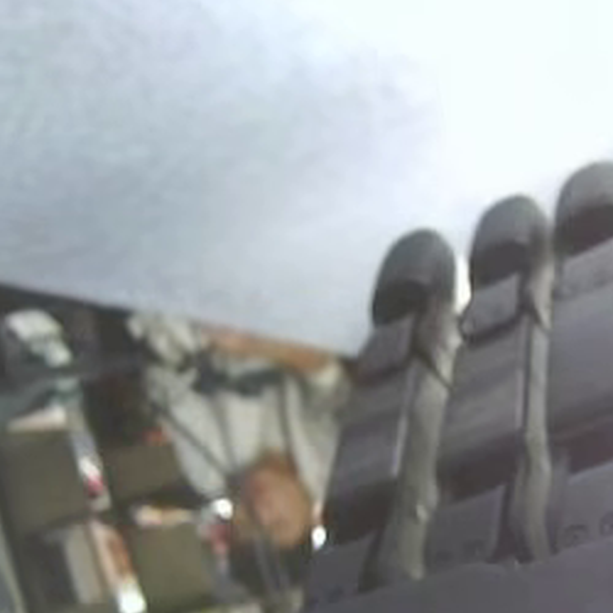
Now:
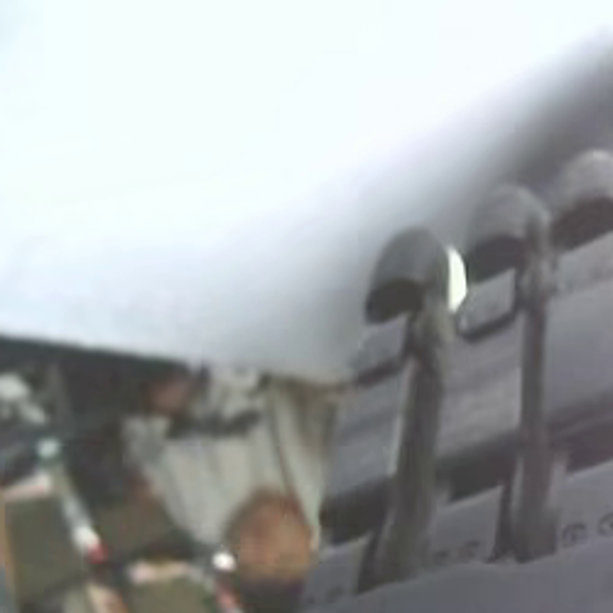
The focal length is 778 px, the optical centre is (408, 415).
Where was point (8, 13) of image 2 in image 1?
[196, 30]
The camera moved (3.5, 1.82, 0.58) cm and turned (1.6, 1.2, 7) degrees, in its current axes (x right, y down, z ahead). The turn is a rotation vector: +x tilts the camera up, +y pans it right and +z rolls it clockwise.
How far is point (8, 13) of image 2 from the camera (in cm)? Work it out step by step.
Same point in image 1: (196, 30)
Lens distortion: too large to triangulate
Estimated depth ≈ 21.1 cm
